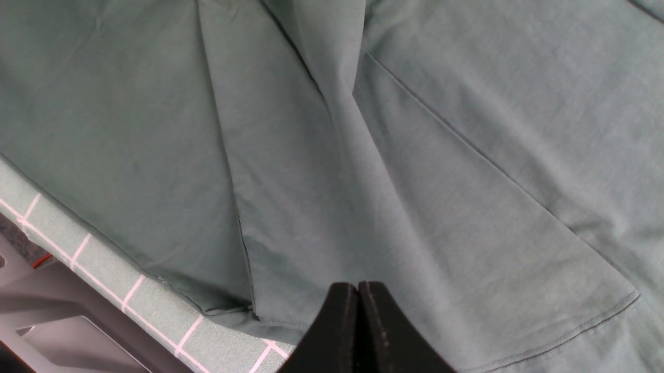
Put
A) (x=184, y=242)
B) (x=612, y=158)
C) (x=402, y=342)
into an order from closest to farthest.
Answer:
(x=402, y=342), (x=612, y=158), (x=184, y=242)

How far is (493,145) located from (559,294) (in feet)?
0.337

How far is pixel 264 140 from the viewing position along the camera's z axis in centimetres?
31.9

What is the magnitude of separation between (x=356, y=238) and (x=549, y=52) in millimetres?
171

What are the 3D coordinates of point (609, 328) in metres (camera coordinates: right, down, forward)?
(0.166, 0.083, 0.293)

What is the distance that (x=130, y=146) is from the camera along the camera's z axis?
1.096 ft

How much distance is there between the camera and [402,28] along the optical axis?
313mm

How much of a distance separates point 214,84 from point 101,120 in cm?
8.8

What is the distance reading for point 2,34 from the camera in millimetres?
352

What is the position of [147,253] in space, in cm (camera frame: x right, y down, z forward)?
(-13.6, 4.1, 33.2)

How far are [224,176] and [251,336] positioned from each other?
0.365 feet

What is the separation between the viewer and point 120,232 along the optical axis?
335mm

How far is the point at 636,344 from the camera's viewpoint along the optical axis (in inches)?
11.46

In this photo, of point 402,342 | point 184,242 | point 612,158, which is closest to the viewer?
point 402,342

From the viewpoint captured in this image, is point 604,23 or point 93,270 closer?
point 604,23

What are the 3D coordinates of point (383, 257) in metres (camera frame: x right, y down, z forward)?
(0.026, 0.040, 0.302)

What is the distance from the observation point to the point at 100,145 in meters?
0.337

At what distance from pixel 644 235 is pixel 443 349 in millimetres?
142

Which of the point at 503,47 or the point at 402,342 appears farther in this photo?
the point at 503,47

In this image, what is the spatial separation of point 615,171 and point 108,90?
344 mm

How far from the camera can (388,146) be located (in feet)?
1.028

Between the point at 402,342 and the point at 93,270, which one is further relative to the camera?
the point at 93,270

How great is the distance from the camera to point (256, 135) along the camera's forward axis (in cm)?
32.0
